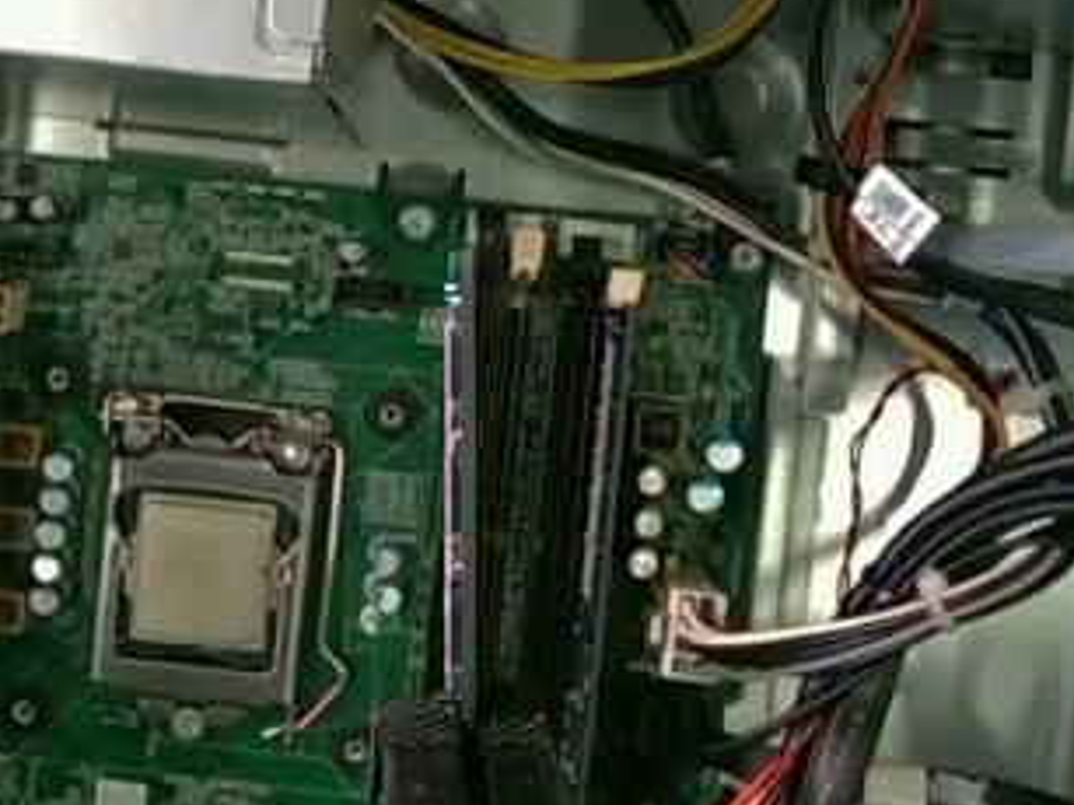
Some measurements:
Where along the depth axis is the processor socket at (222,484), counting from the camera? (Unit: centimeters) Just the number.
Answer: 30.4
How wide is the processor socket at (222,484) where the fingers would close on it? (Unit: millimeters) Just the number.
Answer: 45
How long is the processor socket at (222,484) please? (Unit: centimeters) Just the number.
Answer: 6.5
